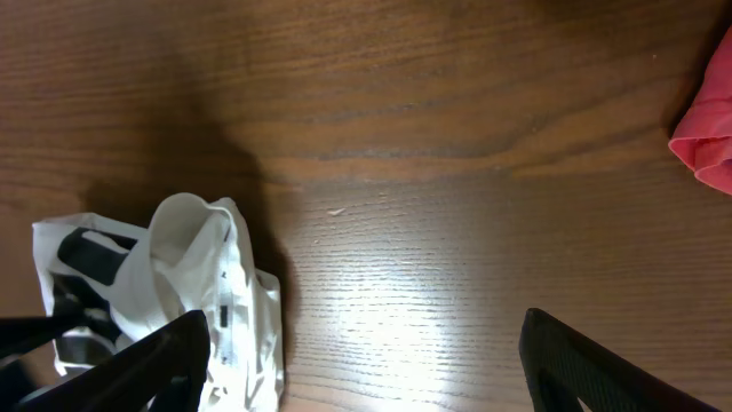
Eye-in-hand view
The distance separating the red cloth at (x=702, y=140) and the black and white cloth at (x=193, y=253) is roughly 29.3 centimetres.
